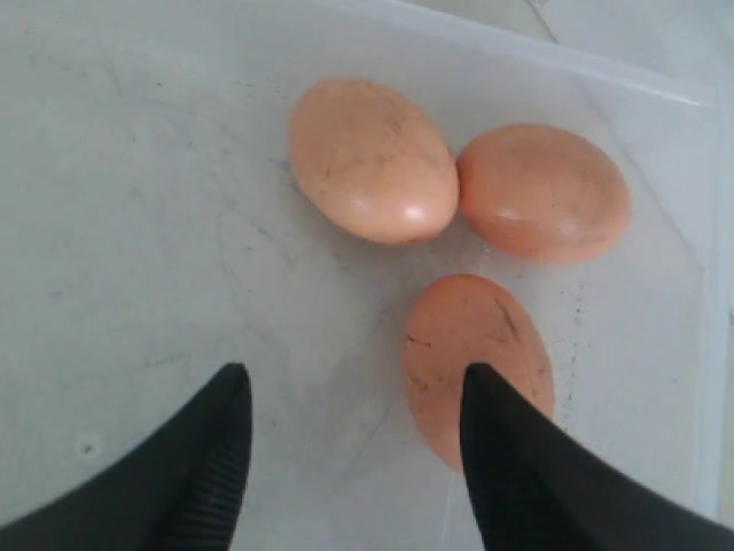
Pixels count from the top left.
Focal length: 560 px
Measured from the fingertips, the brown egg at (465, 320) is 5.5 centimeters away.
